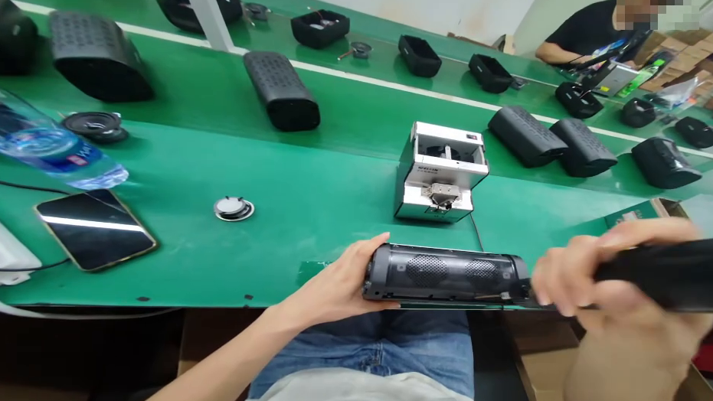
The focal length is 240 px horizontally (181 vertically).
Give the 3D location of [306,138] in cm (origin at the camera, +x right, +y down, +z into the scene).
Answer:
(-10.2, -18.1, 58.7)

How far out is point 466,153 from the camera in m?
0.414

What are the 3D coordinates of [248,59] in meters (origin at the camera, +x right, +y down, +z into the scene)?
(-0.211, -0.386, 0.594)

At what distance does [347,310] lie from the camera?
1.033 ft

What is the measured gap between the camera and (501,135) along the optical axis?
635mm

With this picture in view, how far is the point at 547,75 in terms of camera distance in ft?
4.062

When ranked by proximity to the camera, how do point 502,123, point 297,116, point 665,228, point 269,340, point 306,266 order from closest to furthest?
point 665,228 < point 269,340 < point 306,266 < point 297,116 < point 502,123

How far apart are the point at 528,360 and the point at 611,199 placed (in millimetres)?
724

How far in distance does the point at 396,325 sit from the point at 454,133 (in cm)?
51.8

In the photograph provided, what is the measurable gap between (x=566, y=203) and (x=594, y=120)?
1.159 metres

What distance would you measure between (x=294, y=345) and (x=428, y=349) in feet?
0.788

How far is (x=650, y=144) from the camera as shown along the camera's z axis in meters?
0.622

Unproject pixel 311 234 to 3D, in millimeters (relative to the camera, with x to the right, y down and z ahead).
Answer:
(-70, 76, 427)

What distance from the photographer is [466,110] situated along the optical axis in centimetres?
86.9

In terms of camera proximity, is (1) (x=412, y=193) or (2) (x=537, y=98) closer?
(1) (x=412, y=193)

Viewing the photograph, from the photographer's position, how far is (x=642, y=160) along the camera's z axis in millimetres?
640

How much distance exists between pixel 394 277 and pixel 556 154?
61.4 cm

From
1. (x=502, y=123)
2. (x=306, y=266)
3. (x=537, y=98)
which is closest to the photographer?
(x=306, y=266)

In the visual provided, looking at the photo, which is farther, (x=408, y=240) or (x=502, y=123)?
(x=502, y=123)

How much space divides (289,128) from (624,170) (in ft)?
3.644

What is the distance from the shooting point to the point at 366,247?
1.042ft

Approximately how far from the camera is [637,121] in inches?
32.81
